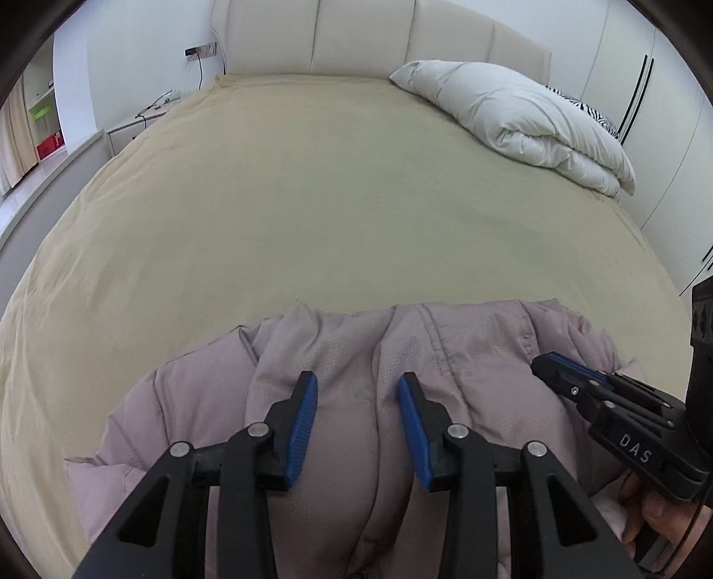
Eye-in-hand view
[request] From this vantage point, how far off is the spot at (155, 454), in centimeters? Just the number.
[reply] 9.7
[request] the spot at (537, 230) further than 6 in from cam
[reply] yes
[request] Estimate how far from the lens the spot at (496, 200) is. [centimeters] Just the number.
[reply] 38.8
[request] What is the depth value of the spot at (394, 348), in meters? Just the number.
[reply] 0.141
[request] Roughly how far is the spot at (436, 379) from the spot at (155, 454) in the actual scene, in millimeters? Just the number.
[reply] 153
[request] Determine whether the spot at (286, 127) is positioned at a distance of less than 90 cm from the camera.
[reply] yes
